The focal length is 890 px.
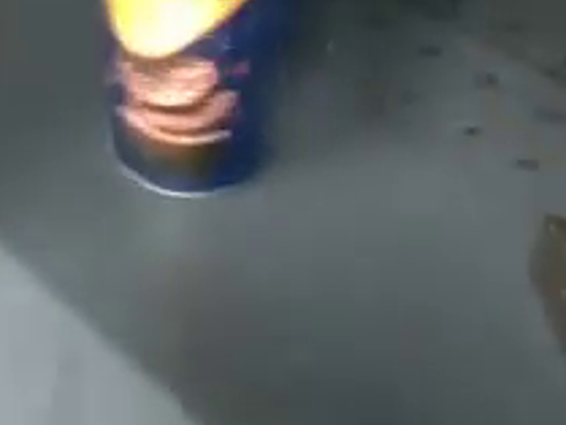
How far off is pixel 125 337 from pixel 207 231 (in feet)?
0.18

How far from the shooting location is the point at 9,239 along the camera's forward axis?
1.099ft

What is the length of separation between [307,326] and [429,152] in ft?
0.31

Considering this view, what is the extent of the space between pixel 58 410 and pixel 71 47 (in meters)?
0.18

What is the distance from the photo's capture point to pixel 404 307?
0.33m

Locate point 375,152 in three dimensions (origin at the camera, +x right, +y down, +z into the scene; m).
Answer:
(0.035, -0.024, 0.372)

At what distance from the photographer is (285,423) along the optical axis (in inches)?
11.77

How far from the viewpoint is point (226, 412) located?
299mm

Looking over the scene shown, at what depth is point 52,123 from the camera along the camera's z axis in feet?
1.22

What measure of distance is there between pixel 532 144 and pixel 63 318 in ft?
0.65

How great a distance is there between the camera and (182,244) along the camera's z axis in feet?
1.12

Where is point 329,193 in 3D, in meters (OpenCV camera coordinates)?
(0.017, -0.007, 0.359)

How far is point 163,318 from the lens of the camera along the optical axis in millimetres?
320

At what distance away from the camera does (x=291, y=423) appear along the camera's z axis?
0.30 m

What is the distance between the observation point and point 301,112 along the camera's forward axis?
385mm

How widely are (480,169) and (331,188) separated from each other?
0.193ft

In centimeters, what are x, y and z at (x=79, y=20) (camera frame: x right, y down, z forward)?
(-9.5, -9.0, 40.9)

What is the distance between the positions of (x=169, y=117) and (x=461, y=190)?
4.67 inches
